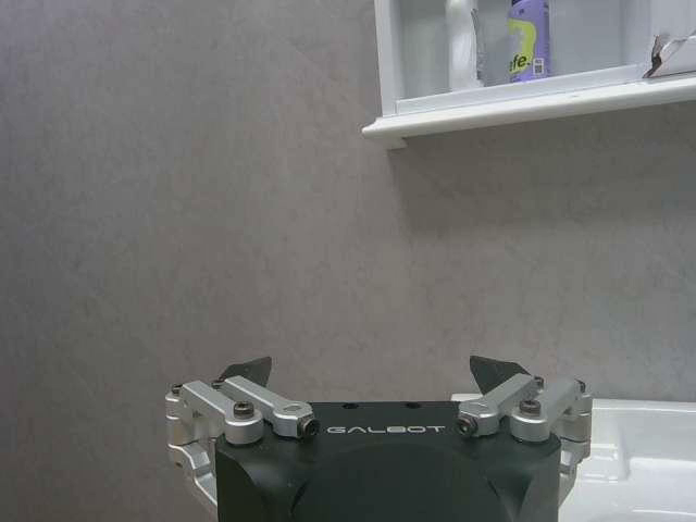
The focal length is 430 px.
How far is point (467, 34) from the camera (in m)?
0.500
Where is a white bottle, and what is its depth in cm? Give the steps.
Pixel: (470, 73)
Opposite edges: (449, 45), (479, 44)
Span in pixels = √((479 - 449)² + (45 - 44)²) = 30 px
Real span ≈ 3.4 cm
Depth = focal length · real span / span in pixels = 430 · 3.4 / 30 = 48.7 cm
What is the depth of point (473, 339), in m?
0.617
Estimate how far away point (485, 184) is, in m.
0.582
